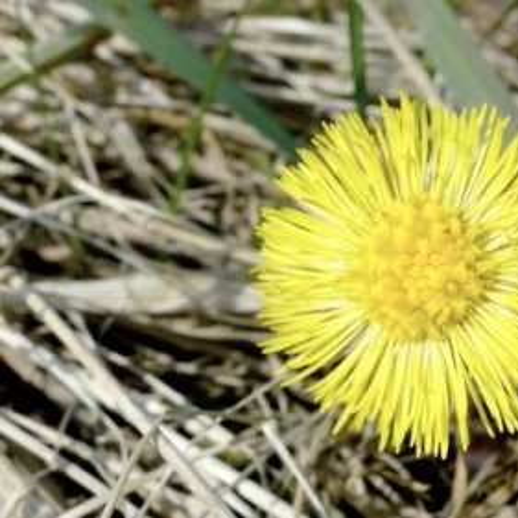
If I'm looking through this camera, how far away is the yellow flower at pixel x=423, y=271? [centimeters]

12.9 centimeters from the camera.

